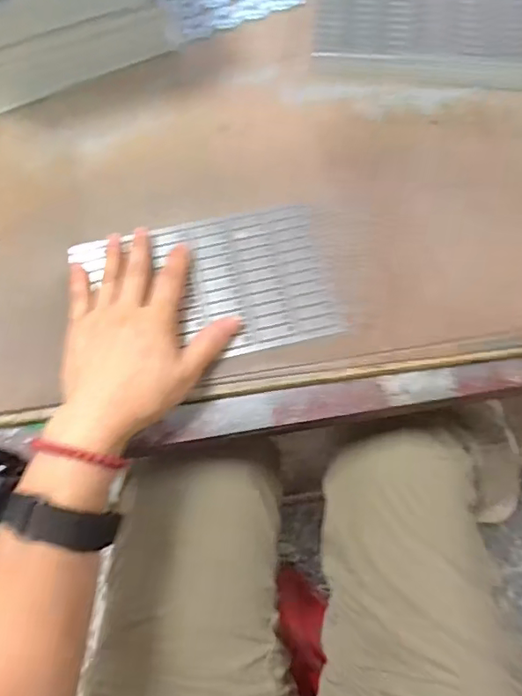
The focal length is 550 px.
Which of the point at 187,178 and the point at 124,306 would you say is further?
the point at 187,178

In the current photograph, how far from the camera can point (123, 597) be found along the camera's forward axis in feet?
1.468

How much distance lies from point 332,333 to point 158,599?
0.795ft

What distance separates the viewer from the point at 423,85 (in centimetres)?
47.7

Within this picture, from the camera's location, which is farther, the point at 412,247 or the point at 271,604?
the point at 271,604

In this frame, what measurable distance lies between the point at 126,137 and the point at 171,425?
0.851 feet

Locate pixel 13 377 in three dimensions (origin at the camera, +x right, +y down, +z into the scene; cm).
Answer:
(-17.8, 2.1, 39.8)

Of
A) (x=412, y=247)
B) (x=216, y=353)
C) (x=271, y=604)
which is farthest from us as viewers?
(x=271, y=604)

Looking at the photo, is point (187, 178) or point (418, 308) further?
point (187, 178)

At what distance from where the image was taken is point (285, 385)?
15.92 inches

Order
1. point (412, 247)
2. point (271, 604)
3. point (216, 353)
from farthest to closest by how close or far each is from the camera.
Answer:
point (271, 604)
point (412, 247)
point (216, 353)

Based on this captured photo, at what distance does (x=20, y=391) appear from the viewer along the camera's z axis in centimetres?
39.6

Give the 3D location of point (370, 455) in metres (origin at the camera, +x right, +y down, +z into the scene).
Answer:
(0.089, 0.088, 0.456)

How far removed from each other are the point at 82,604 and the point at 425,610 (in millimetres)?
246

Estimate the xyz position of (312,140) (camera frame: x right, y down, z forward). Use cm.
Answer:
(4.5, -17.9, 47.2)

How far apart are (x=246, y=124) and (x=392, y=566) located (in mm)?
387

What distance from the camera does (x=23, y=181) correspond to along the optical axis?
1.506 feet

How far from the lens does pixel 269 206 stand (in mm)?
451

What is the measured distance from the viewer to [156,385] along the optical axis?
0.365m

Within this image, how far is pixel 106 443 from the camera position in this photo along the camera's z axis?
0.346 metres

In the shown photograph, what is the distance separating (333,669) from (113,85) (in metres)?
0.554

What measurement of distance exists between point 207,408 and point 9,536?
5.82 inches

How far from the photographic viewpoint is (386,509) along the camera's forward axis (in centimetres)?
44.1
